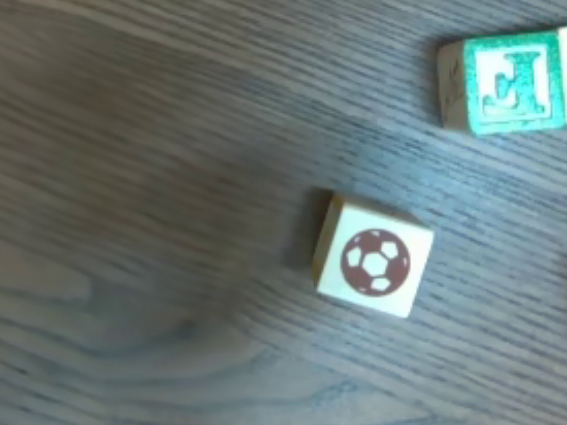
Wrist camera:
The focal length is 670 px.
width of the ball-marked cube near (372, 254) more than 1.8 cm?
(A) Yes
(B) No
A
Does the ball-marked cube near (372, 254) need moving right or left to be centred horizontally in the frame?
(A) left
(B) right
A
